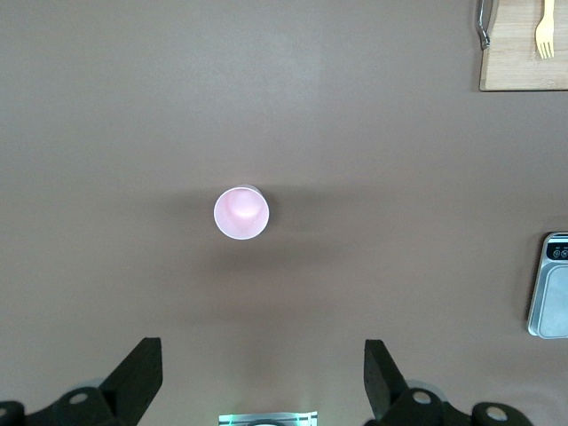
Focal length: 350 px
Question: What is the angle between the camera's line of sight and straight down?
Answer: Around 15°

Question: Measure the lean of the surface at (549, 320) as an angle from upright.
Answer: Around 88°

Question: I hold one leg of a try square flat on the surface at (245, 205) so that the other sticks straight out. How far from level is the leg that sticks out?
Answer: Around 88°

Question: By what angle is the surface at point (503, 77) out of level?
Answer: Around 1°

